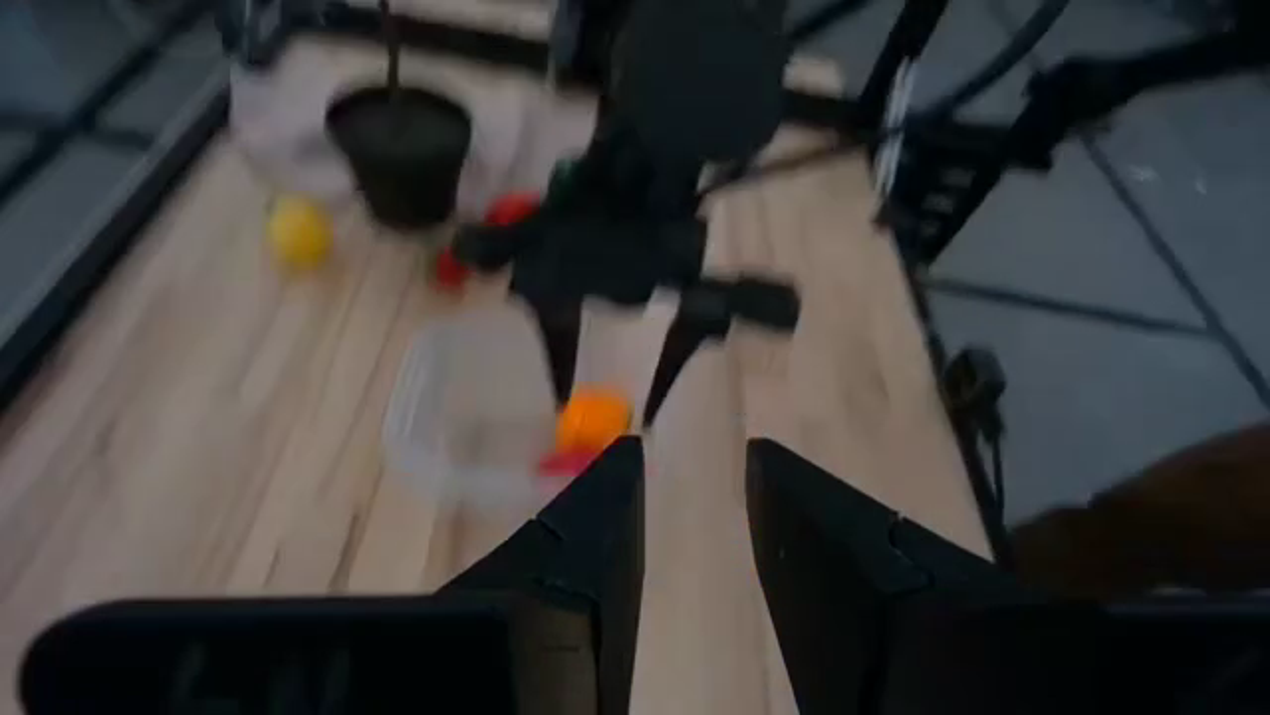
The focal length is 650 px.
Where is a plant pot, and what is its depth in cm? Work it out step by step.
Location: (403, 136)
Opposite edges: (398, 94), (398, 227)
Apparent size = 227 - 94 = 133 px
Physical size ≈ 11.3 cm
Depth = focal length · physical size / apparent size = 650 · 11.3 / 133 = 55.2 cm
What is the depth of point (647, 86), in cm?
22.8
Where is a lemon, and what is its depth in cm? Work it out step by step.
Location: (302, 231)
Opposite edges: (300, 197), (300, 269)
Apparent size = 269 - 197 = 72 px
Physical size ≈ 6.1 cm
Depth = focal length · physical size / apparent size = 650 · 6.1 / 72 = 55.1 cm
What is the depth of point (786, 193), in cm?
75.6
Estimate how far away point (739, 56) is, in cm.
23.0
